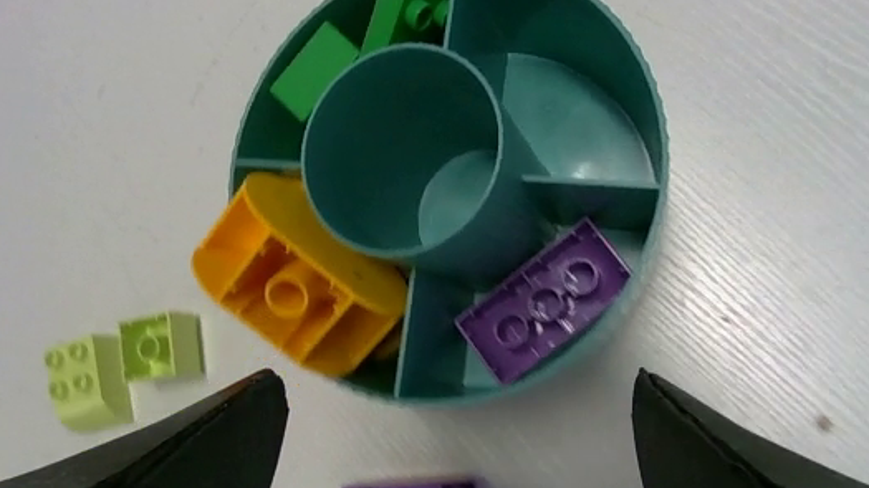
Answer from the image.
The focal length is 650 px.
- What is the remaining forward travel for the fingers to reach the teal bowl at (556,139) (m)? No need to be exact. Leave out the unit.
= 0.15
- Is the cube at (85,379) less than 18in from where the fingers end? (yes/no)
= Yes
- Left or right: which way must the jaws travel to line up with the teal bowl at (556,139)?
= right
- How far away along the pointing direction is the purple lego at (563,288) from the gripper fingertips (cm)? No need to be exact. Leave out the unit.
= 7
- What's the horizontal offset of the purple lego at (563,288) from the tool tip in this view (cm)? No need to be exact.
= 3 right
